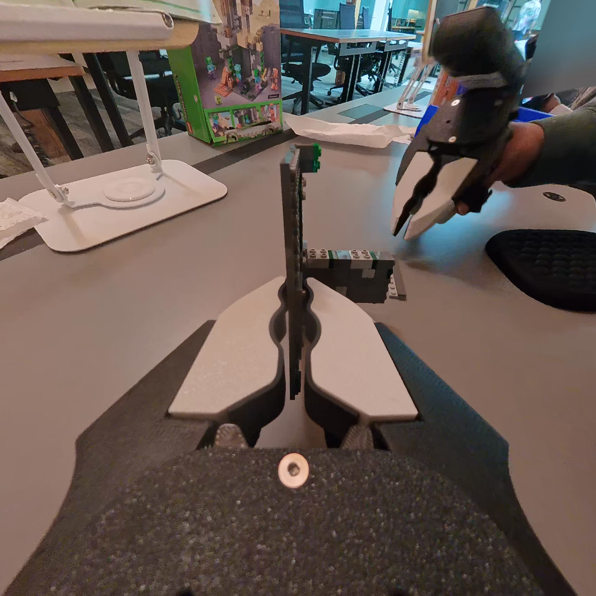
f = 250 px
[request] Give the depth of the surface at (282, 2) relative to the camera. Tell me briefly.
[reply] About 2.77 metres.
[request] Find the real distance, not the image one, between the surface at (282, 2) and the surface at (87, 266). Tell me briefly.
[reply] They're about 4.10 metres apart.
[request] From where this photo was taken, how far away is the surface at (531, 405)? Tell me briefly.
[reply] That's 0.19 metres.
